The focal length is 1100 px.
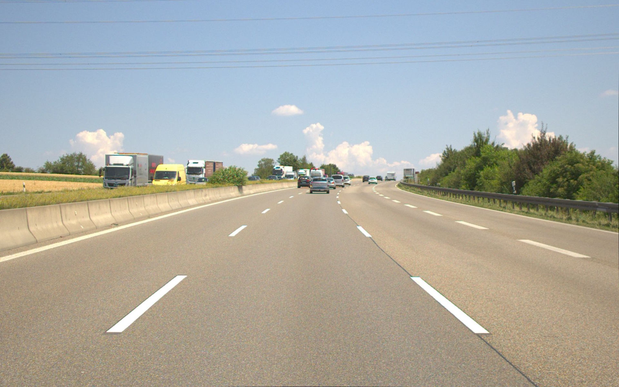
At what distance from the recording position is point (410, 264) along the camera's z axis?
19.8 m

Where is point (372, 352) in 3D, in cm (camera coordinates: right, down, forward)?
(58, 143, 976)

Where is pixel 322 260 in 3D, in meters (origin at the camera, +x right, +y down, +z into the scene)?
(0.28, 1.29, 20.37)

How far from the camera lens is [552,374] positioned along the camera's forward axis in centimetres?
880

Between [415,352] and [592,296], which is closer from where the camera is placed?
[415,352]

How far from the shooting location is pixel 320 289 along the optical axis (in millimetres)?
15235

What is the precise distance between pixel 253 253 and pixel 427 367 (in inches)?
529

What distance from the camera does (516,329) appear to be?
11.4 metres

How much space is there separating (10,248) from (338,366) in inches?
562

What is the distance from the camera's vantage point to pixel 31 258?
67.3 feet

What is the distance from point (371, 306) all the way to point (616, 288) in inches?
178

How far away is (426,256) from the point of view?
72.1 feet

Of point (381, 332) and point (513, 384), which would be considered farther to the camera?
point (381, 332)

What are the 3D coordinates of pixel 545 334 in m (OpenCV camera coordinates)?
(2.37, 1.44, 11.00)

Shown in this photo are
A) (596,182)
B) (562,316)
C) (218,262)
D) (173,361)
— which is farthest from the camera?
(596,182)

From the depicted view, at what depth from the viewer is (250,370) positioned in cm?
884

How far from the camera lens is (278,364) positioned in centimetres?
916

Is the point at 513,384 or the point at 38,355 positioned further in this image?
the point at 38,355

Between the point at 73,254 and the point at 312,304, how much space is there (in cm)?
932

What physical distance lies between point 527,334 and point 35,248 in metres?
14.5

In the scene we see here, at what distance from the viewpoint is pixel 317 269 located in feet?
61.1

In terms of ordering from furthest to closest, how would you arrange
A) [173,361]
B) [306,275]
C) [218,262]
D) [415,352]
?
[218,262] > [306,275] > [415,352] > [173,361]

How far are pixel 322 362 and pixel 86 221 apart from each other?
2165 centimetres
